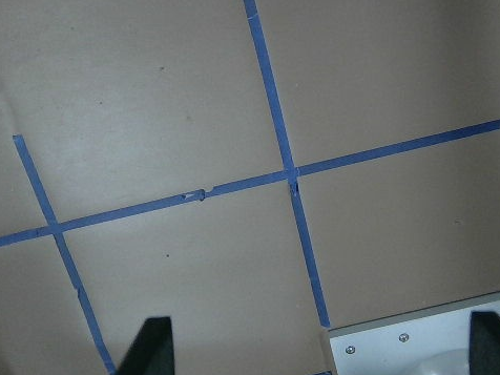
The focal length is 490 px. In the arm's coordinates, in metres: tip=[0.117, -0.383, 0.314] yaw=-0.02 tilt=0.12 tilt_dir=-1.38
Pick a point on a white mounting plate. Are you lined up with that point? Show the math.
White mounting plate: at (437, 330)
Spot straight below the gripper: (285, 132)
Error right in the picture ≈ 0.164 m
Error up in the picture ≈ -0.226 m
Picture right, in the arm's axes = (cos(yaw), sin(yaw)) = (cos(-0.02), sin(-0.02)) = (1.000, -0.020)
Picture up, in the arm's axes = (-sin(yaw), cos(yaw)) = (0.020, 1.000)
Move = error right · picture right + error up · picture up = 0.164 · (1.000, -0.020) + (-0.226) · (0.020, 1.000) = (0.159, -0.229) m
New position = tip + move = (0.117, -0.383) + (0.159, -0.229) = (0.276, -0.612) m
Length of the move = √(0.159² + (-0.229)²) = 0.279 m
Lined up (within 0.02 m)? 0.279 ≥ 0.02, so no
